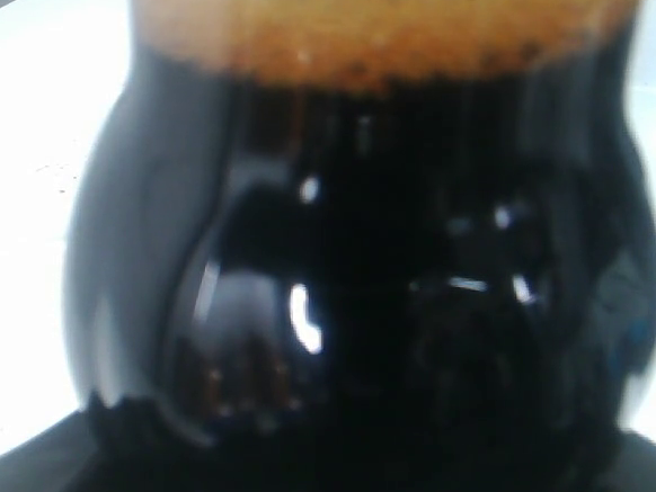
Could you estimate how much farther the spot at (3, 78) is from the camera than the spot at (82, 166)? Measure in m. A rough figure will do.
Just about 0.13 m.
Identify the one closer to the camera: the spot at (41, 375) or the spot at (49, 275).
Closer: the spot at (41, 375)
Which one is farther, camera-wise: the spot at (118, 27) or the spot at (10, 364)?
The spot at (118, 27) sits farther back.
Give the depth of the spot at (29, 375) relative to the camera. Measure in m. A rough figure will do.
Roughly 0.26 m from the viewpoint.
